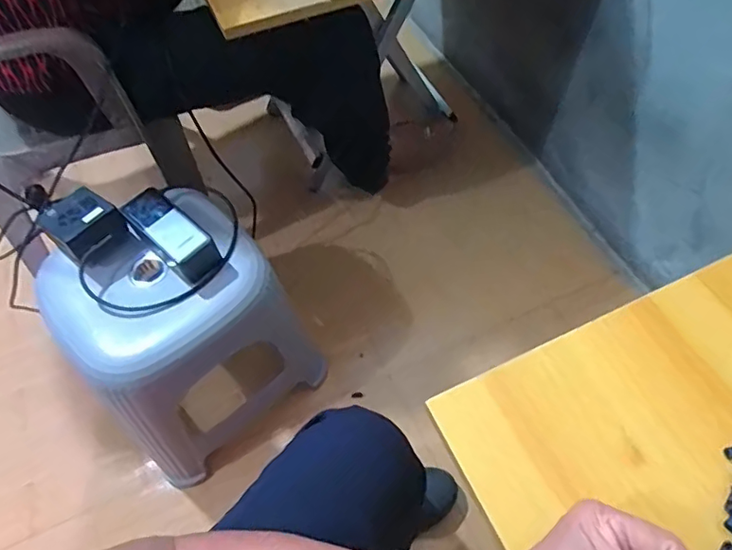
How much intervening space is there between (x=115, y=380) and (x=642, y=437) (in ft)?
1.70

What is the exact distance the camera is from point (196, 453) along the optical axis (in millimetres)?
753

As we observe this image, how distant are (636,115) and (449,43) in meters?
0.60

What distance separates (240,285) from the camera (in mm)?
643

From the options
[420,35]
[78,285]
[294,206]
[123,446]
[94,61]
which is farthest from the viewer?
[420,35]

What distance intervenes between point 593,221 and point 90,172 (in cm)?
98.2

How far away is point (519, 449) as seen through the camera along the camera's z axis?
356 mm

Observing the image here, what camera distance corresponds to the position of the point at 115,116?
2.491ft

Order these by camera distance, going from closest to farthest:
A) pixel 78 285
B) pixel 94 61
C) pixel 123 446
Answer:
1. pixel 78 285
2. pixel 94 61
3. pixel 123 446

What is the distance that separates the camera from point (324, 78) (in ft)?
2.71

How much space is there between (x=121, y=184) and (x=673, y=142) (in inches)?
40.68

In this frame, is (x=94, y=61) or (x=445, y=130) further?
(x=445, y=130)

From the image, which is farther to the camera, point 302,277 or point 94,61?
point 302,277

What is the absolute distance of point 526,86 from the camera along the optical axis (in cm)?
120.2

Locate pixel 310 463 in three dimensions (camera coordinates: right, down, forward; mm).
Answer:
(-41, 139, 394)

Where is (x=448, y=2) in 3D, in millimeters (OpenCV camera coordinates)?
(189, -623, 1213)

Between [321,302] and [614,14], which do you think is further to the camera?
[321,302]

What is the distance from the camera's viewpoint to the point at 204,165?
114.1cm

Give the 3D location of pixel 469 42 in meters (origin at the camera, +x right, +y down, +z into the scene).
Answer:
(0.241, -0.543, 1.238)

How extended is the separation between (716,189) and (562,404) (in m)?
0.58

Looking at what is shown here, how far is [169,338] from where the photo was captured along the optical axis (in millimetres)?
613

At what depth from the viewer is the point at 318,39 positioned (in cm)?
77.1

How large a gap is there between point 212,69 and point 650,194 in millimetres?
700
